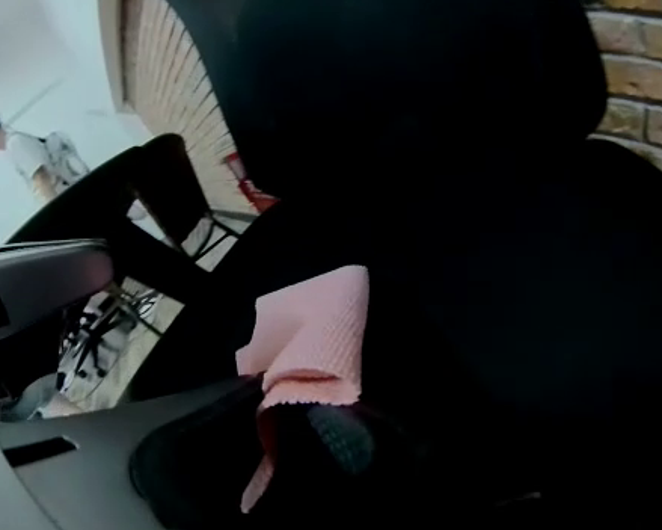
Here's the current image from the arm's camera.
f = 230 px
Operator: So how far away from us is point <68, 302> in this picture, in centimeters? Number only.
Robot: 5.4
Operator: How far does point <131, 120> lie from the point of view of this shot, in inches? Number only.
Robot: 54.5
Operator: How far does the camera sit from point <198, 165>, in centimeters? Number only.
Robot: 140.0
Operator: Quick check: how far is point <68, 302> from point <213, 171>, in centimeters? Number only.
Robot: 157.0
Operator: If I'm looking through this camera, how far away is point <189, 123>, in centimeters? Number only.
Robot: 99.5
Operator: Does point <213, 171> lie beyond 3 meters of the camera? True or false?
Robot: false
